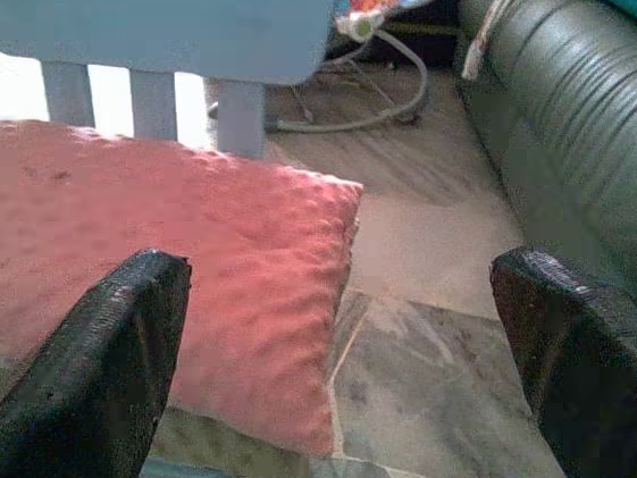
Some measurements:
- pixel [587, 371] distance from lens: 3 inches.
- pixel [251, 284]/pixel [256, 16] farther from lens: Pixel [256, 16].
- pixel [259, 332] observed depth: 11 inches.
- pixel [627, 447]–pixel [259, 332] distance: 9 inches.
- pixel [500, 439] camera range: 27 inches.
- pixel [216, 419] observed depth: 11 inches.
